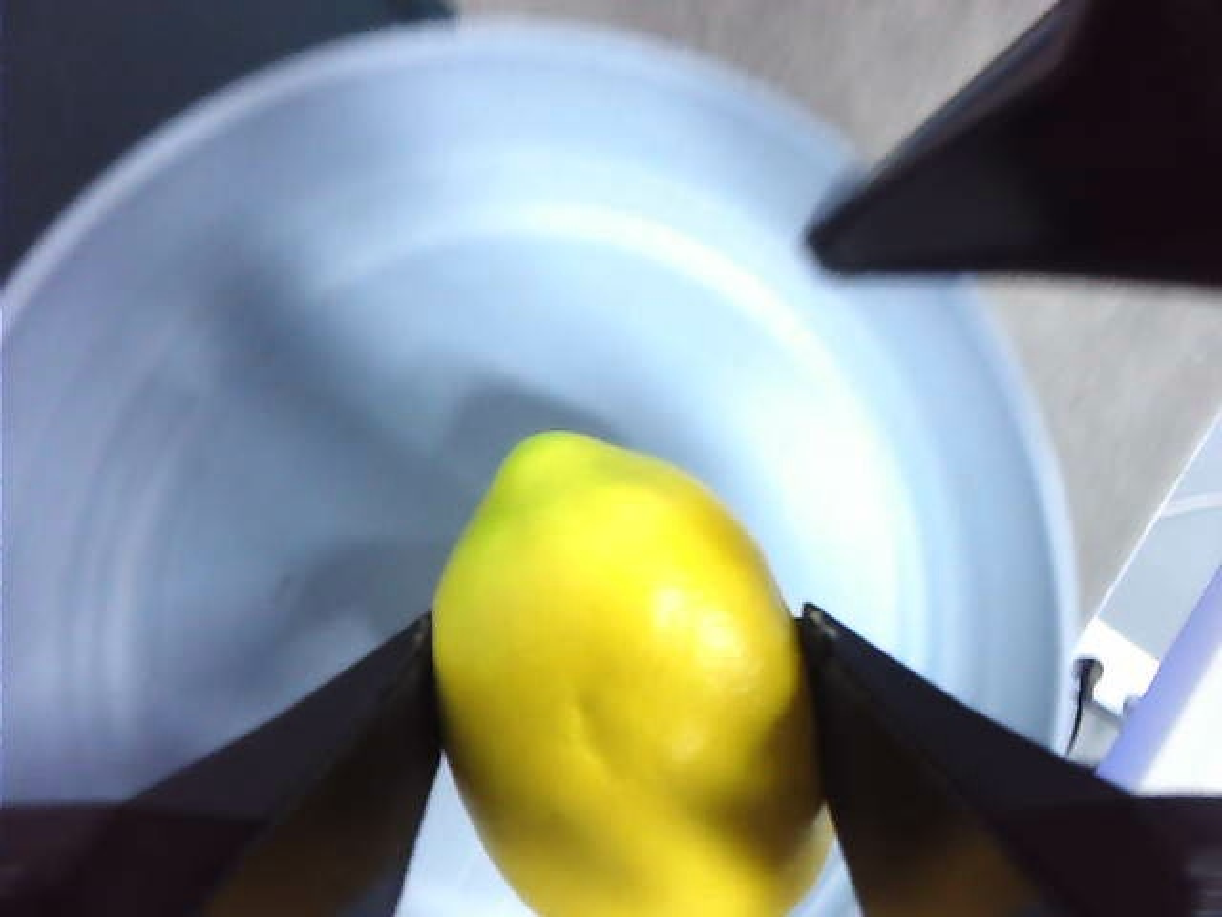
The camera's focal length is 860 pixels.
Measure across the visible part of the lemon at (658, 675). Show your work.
True size: about 5.0 cm
Endpoints: (442, 713), (801, 650)
Size in pixels = sqrt((801 - 442)^2 + (713 - 650)^2) = 364 px
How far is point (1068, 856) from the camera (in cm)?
6.6
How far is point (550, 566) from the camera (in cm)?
11.3
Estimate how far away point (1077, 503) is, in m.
0.31
